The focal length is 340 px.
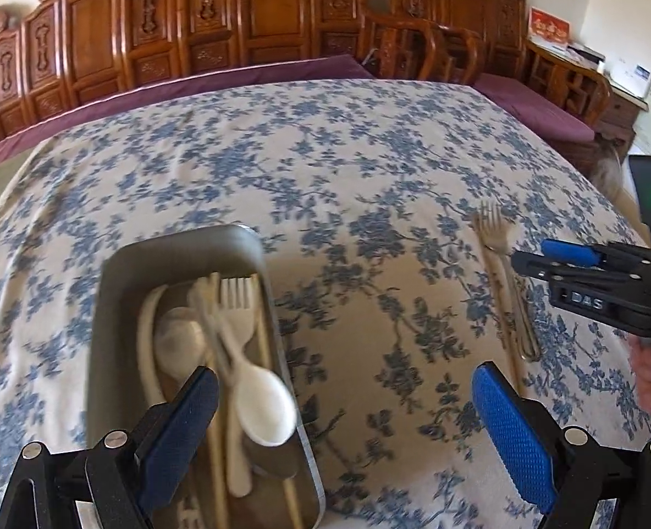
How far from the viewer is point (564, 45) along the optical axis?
3.752 feet

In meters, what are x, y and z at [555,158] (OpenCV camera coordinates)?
(0.402, -0.193, 0.475)

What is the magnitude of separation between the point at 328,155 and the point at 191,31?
1.017m

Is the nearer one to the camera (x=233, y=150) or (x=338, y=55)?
(x=233, y=150)

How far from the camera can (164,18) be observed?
0.883m

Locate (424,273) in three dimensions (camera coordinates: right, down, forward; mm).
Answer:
(86, 8, 286)

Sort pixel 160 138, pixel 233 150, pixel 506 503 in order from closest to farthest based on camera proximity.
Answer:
1. pixel 506 503
2. pixel 233 150
3. pixel 160 138

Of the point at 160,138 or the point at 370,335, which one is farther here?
the point at 160,138

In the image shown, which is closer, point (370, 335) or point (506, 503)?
point (506, 503)

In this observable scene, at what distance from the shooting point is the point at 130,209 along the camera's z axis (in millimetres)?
334

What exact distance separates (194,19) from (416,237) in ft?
3.930

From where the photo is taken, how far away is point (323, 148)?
0.421 metres

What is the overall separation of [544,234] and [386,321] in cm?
23.4

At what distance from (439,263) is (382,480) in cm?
19.2

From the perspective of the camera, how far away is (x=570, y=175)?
43.9 cm

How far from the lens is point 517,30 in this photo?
112.9 centimetres

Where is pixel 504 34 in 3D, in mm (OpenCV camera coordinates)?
(806, -1085, 1138)

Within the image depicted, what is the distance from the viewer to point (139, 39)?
2.946ft

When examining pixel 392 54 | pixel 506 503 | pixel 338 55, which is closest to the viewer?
pixel 506 503

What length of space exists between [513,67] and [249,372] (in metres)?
1.725

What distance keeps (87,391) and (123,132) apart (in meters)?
0.490

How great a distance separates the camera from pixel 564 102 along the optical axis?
1.044m

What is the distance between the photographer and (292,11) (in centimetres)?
98.6
